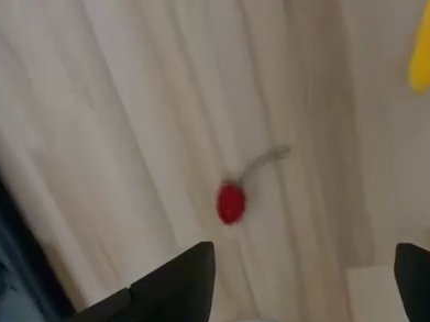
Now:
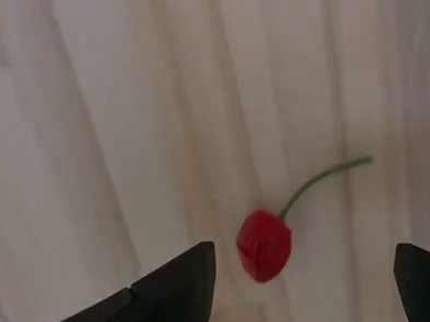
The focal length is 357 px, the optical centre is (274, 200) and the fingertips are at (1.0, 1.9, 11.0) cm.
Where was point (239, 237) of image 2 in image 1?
[216, 199]
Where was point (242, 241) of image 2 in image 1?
[218, 201]
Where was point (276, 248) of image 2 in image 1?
[239, 205]
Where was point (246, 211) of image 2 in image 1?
[222, 182]
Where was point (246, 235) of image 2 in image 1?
[220, 198]
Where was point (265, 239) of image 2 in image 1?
[228, 199]
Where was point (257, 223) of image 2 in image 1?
[224, 190]
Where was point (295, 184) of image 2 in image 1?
[245, 162]
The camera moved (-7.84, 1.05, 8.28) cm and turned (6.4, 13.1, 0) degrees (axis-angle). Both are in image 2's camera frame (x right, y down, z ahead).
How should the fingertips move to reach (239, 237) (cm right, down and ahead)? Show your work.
Same point in image 1: (216, 199)
Lens distortion: small
Corrected for the turn = (216, 199) rotated by (-6.4, -13.1, 0) degrees = (127, 240)
Parallax in x = 127 - 239 = -112 px
Pixels from centre = 127 - 274 = -147 px
Depth = (focal length × move right - pixels from centre × move ahead) / parallax = (357 × (-7.84) - (-147) × 8.28) / (-112) = (-2798.88 - (-1217.16)) / (-112) = -1581.72 / (-112) = 14.1 cm
Right of the camera = (x - centre x) × depth / focal length = (239 - 274) × 14.1 / 357 = -1.4 cm
Down from the camera = (y - centre y) × depth / focal length = (237 - 200) × 14.1 / 357 = 1.5 cm
From the fingertips = (right, down, depth) - fingertips = (-1.4, 1.5, 14.1) - (1.0, 1.9, 11.0) = (-2.4, -0.4, 3.1) cm
Between the fingers? no
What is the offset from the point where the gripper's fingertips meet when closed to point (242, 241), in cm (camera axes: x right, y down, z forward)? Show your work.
Same point in image 1: (218, 201)
Lens distortion: small
Corrected for the turn = (218, 201) rotated by (-6.4, -13.1, 0) degrees = (129, 243)
Parallax in x = 129 - 242 = -113 px
Pixels from centre = 129 - 274 = -145 px
Depth = (focal length × move right - pixels from centre × move ahead) / parallax = (357 × (-7.84) - (-145) × 8.28) / (-113) = (-2798.88 - (-1200.6)) / (-113) = -1598.28 / (-113) = 14.1 cm
Right of the camera = (x - centre x) × depth / focal length = (242 - 274) × 14.1 / 357 = -1.3 cm
Down from the camera = (y - centre y) × depth / focal length = (241 - 200) × 14.1 / 357 = 1.6 cm
From the fingertips = (right, down, depth) - fingertips = (-1.3, 1.6, 14.1) - (1.0, 1.9, 11.0) = (-2.3, -0.3, 3.1) cm
Between the fingers? no
